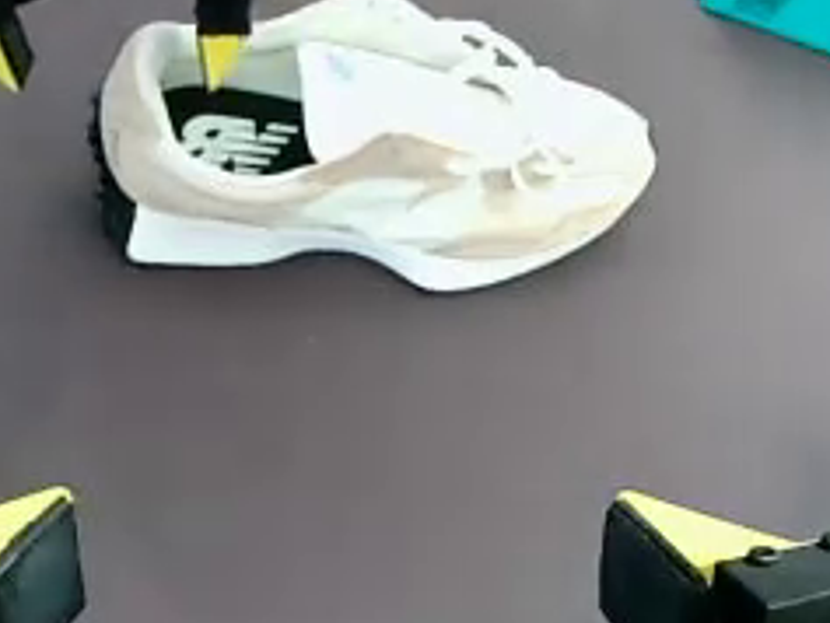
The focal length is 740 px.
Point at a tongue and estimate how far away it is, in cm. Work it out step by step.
Pixel: (358, 96)
Endpoints: (307, 101), (499, 97)
Apparent size = sqrt((499 - 307)^2 + (101 - 97)^2) = 192 px
Actual size ≈ 8.8 cm
Depth = focal length * actual size / apparent size = 740 * 8.8 / 192 = 33.9 cm
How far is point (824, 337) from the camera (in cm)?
41.4
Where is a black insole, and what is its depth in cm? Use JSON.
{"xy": [243, 131], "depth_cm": 35.3}
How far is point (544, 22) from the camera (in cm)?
46.5
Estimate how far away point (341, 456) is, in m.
0.35
